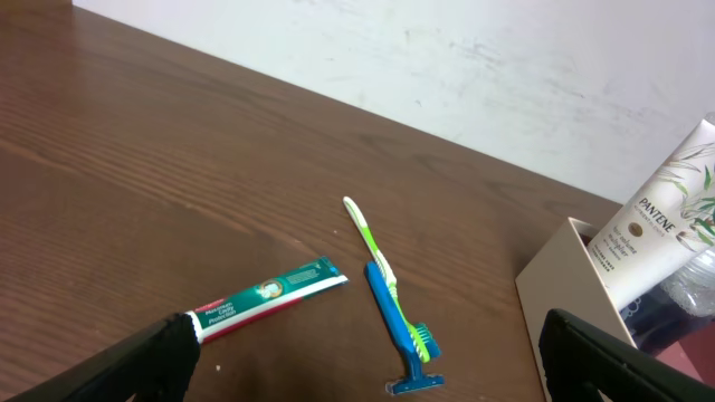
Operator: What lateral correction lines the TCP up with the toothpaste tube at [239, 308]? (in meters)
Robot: Left: 0.080 meters.
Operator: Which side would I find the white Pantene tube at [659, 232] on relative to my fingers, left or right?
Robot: Right.
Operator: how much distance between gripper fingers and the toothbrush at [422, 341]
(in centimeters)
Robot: 19.8 centimeters.
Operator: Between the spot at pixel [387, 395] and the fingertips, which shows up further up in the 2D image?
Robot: The fingertips.
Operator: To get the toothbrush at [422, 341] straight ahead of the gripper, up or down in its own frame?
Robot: Down.
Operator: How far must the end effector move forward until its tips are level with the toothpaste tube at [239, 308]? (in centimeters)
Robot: 11.3 centimeters.
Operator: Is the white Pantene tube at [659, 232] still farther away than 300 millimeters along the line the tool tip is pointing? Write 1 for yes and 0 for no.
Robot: 0
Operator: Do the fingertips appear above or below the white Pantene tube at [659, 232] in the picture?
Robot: Below.
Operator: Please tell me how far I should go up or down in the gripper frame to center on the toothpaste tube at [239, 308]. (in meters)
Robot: Down: 0.097 meters.
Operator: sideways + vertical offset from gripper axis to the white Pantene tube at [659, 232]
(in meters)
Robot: Right: 0.208 meters / down: 0.056 meters.
